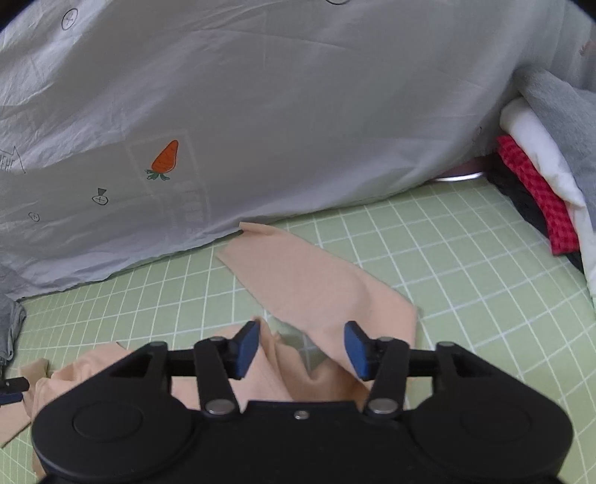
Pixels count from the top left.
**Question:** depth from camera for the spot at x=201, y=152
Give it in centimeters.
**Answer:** 29.8 cm

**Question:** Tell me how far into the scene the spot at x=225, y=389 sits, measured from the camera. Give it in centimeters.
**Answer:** 6.3 cm

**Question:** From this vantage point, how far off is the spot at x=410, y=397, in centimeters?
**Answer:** 19.9 cm

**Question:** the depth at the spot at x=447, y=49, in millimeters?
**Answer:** 224 mm

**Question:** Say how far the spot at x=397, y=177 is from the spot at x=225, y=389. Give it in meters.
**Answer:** 0.361 m

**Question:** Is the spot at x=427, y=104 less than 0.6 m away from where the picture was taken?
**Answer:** yes

